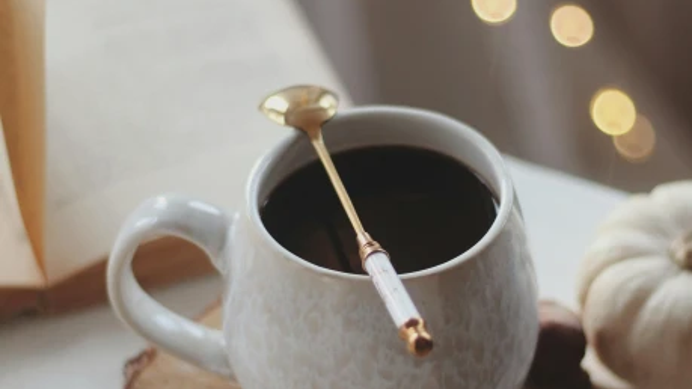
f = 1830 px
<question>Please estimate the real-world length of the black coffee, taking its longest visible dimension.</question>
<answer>7.8 centimetres</answer>
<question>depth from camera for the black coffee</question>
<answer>60.4 centimetres</answer>
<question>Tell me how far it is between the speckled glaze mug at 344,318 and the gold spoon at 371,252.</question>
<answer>2.2 centimetres</answer>
